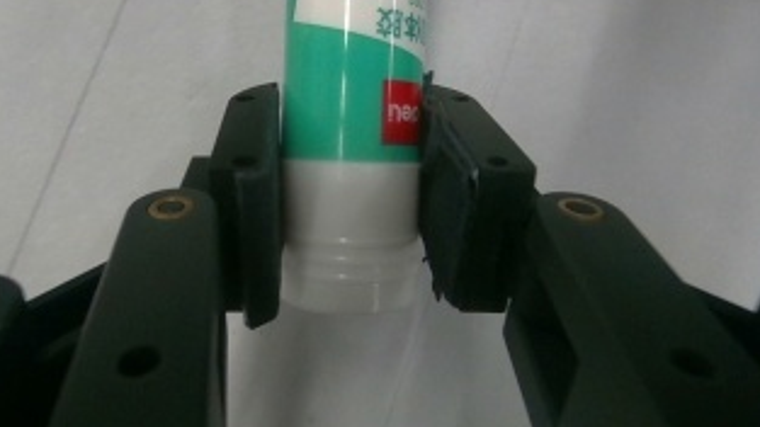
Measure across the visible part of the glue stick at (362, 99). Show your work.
True size ≈ 2.1 cm
Endpoints: (285, 98), (421, 101)
Size in pixels = √((421 − 285)² + (101 − 98)²) = 136 px
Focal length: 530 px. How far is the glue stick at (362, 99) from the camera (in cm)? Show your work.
Depth = focal length × true size ÷ size in pixels = 530 × 2.1 ÷ 136 = 8.2 cm
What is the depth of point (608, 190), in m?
0.124
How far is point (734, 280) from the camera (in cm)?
12.1
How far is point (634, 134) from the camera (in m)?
0.125
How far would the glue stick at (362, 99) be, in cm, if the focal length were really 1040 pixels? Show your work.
Depth = focal length × true size ÷ size in pixels = 1040 × 2.1 ÷ 136 = 16.1 cm
